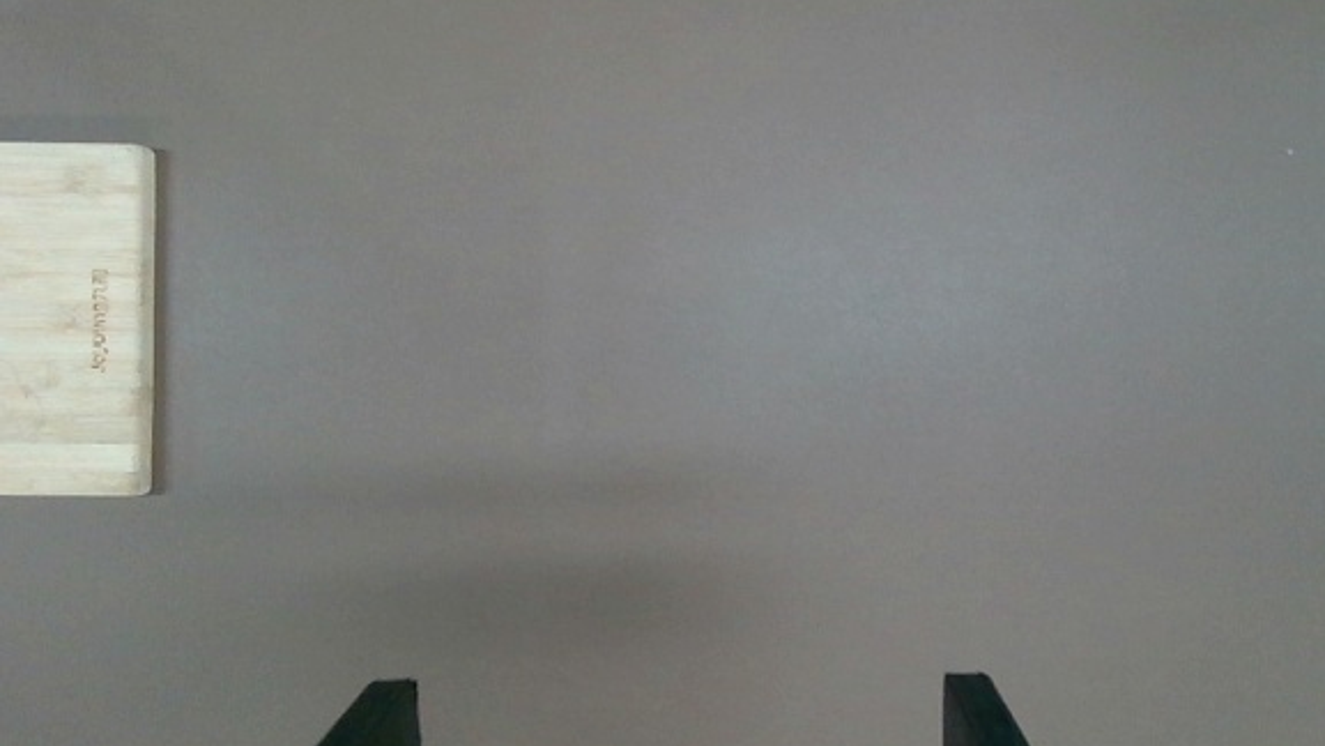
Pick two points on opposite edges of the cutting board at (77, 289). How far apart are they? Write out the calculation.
Actual size ≈ 23.4 cm
Edges: (77, 146), (77, 493)
Size in pixels = 493 - 146 = 347 px
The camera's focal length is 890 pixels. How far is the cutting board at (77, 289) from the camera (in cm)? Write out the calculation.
Distance from the camera = focal length · actual size / size in pixels = 890 · 23.4 / 347 = 60.0 cm
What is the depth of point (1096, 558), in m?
0.616
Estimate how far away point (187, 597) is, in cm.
61.4
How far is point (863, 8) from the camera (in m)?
0.612
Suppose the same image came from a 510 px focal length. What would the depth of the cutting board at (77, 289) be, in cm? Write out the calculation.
Distance from the camera = focal length · actual size / size in pixels = 510 · 23.4 / 347 = 34.4 cm
